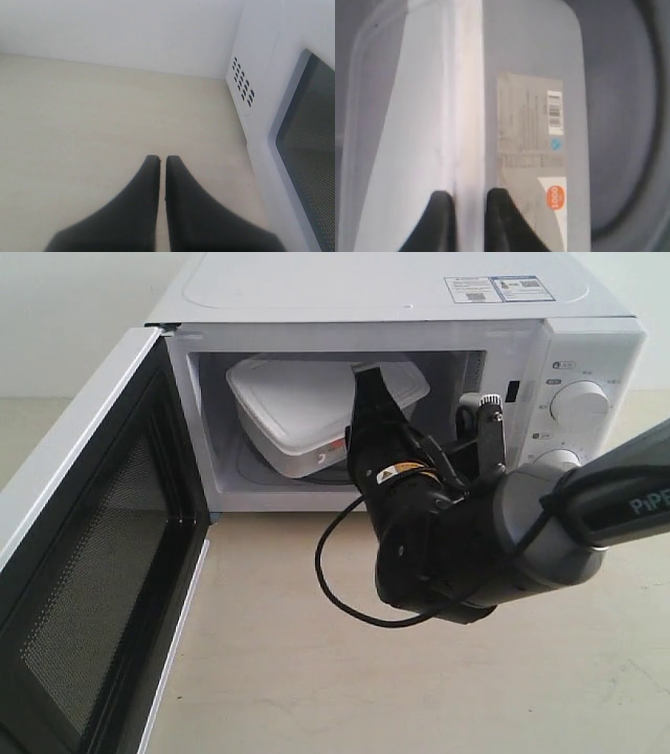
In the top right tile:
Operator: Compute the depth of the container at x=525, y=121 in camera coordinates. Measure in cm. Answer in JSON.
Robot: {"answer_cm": 15.3}
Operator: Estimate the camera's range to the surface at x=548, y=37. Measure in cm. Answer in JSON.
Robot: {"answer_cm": 17.2}
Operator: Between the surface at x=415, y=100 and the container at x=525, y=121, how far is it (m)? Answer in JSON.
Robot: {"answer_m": 0.042}
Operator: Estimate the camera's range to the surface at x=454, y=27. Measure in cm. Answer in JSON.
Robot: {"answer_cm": 12.7}
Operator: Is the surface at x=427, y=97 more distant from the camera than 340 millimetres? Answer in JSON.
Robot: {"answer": false}
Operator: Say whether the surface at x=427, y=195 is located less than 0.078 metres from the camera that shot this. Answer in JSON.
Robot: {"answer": false}
